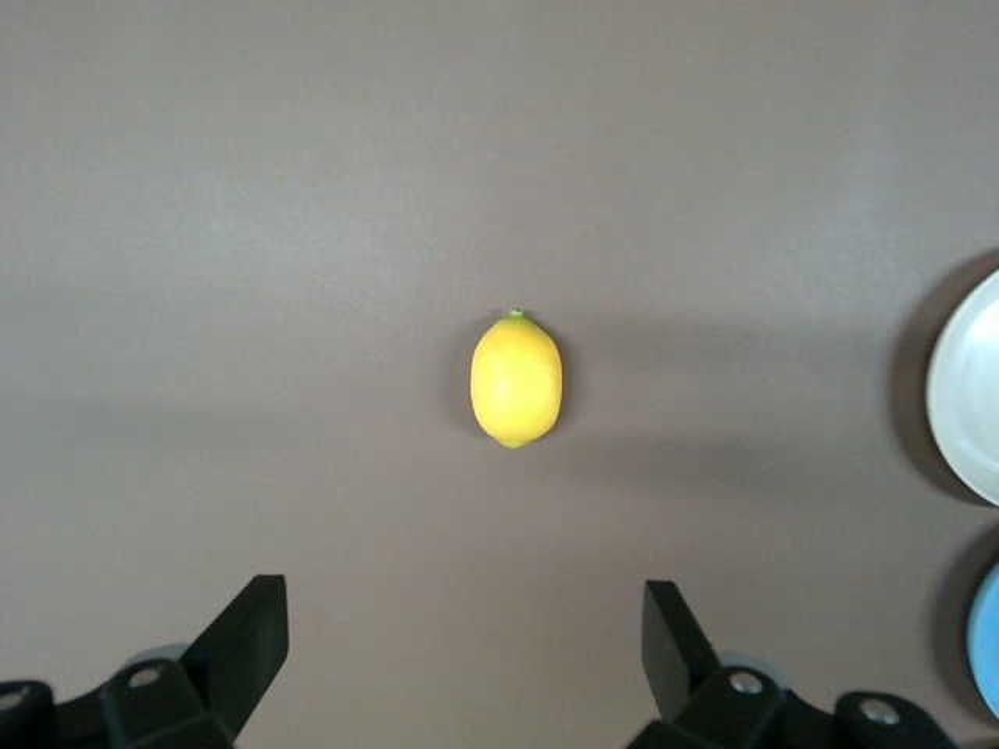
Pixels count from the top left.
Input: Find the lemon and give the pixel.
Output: (x=515, y=379)
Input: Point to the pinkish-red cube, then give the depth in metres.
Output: I can't find the pinkish-red cube in this picture.
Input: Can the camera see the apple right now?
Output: No.
